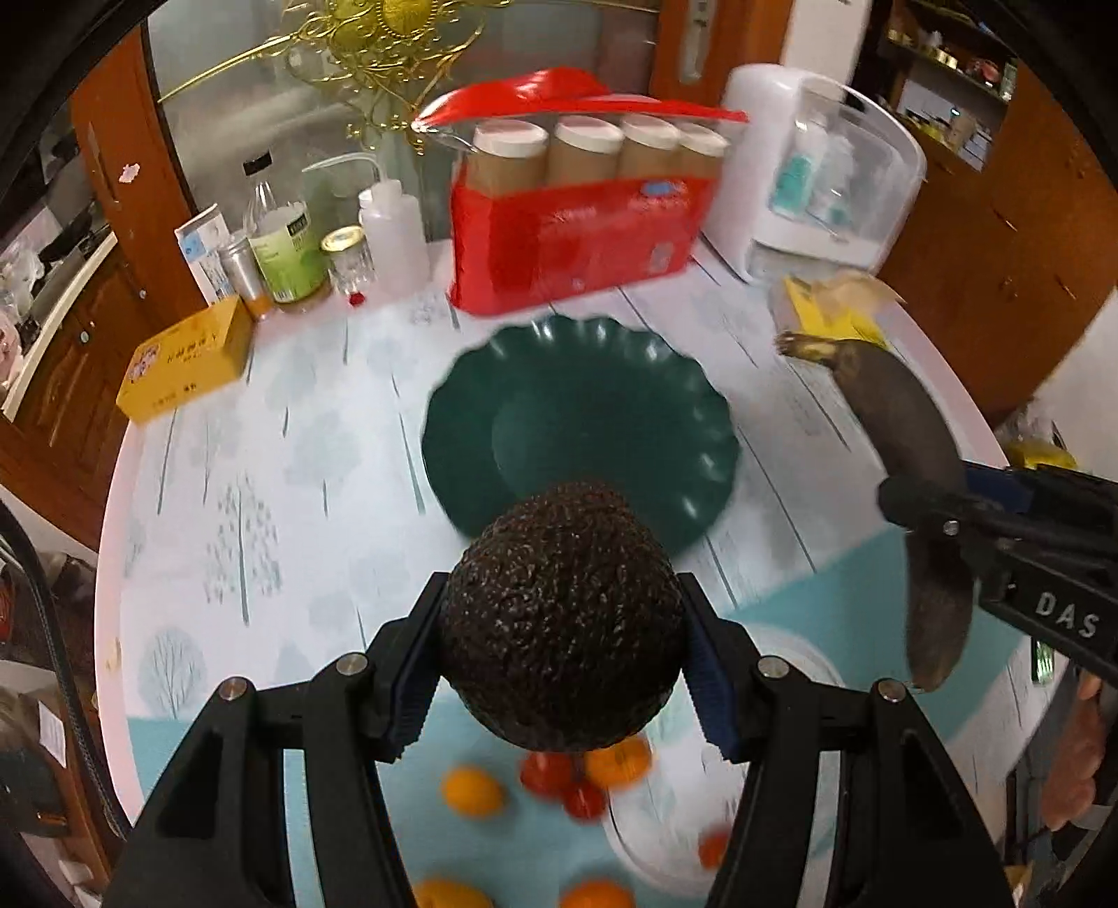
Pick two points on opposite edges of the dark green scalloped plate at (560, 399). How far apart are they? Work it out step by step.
Real size ≈ 24.0 cm
Opposite edges: (426, 418), (738, 444)
Size in pixels = √((738 − 426)² + (444 − 418)²) = 313 px
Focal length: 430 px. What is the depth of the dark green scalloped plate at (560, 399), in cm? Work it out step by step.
Depth = focal length × real size ÷ size in pixels = 430 × 24.0 ÷ 313 = 33.0 cm
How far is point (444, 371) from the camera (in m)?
0.366
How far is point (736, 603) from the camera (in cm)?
27.7
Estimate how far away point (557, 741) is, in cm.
8.2
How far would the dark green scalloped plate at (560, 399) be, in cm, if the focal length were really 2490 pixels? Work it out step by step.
Depth = focal length × real size ÷ size in pixels = 2490 × 24.0 ÷ 313 = 190.9 cm
